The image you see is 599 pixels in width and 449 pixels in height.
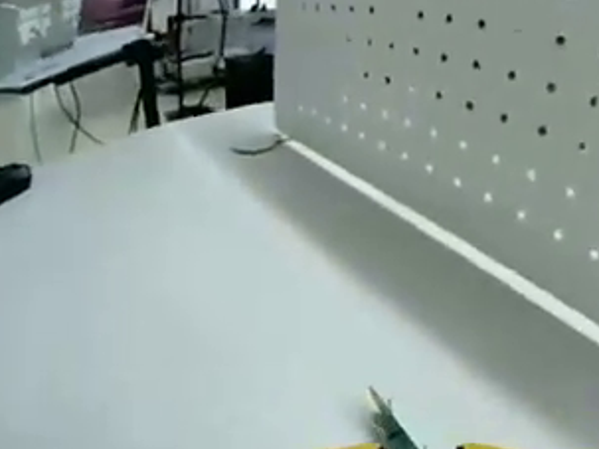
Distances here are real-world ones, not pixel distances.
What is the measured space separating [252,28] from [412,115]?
2988 mm

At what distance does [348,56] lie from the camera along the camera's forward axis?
0.320 meters

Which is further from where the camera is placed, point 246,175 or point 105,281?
point 246,175

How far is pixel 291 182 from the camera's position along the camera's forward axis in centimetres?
37.6

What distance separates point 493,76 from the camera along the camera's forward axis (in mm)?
207

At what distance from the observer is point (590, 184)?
17.2cm

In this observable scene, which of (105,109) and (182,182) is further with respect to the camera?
(105,109)

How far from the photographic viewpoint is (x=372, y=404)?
0.569 ft

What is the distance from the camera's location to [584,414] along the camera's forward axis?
147 mm

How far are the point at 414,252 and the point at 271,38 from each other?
8.803ft

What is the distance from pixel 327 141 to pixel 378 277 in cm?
17.2

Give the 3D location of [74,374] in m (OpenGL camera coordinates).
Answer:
(-0.130, -0.076, -0.196)

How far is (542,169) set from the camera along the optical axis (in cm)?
19.6

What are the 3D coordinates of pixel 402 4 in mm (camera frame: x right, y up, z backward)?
(60, 152, -253)

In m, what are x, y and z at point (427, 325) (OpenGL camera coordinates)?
(0.068, -0.055, -0.213)

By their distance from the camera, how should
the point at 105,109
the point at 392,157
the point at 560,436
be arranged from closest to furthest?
the point at 560,436, the point at 392,157, the point at 105,109

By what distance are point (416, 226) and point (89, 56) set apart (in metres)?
0.614

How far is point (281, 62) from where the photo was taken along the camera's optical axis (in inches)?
16.72

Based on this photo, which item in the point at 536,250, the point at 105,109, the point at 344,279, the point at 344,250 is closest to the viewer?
the point at 536,250

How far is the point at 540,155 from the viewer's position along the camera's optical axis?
194 mm

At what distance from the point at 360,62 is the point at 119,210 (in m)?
0.240

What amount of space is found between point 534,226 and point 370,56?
17.6 cm
